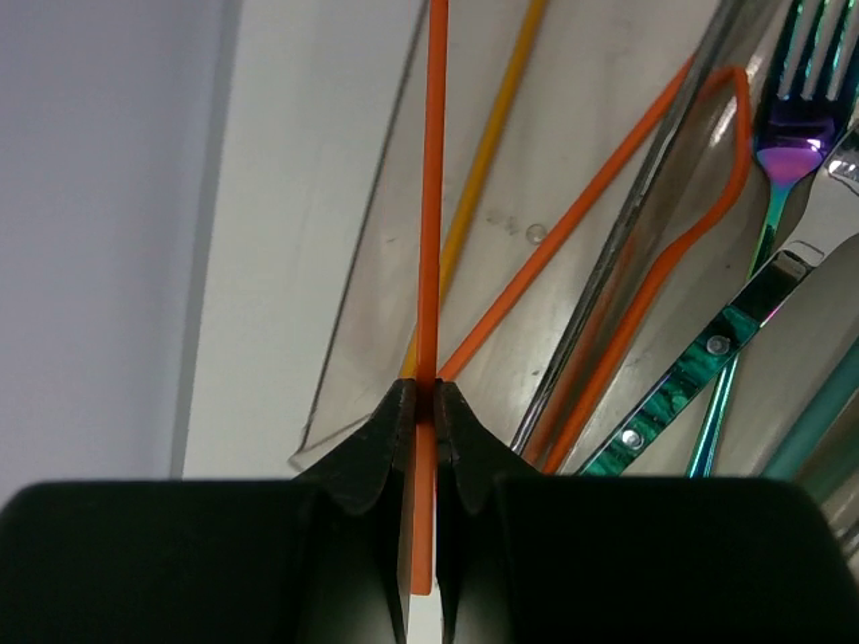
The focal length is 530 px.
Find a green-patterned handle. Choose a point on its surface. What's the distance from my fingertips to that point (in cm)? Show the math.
Where the fingertips would meet: pixel (425, 394), depth ~ 14.9 cm
Green-patterned handle: pixel (729, 332), depth ~ 16.7 cm
Ahead = object depth - fingertip depth = 16.7 - 14.9 = 1.8 cm
Right of the fingertips ~ 9.7 cm
Down from the fingertips ~ -1.7 cm
Total distance = sqrt(ahead**2 + right**2 + down**2) = sqrt(1.8**2 + 9.7**2 + (-1.7)**2) = 10.0 cm
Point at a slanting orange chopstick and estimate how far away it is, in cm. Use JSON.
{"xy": [427, 341], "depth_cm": 13.7}
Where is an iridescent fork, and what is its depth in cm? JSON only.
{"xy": [797, 128], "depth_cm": 15.3}
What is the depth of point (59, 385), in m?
0.324
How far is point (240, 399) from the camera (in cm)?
33.0
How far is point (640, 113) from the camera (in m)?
0.179
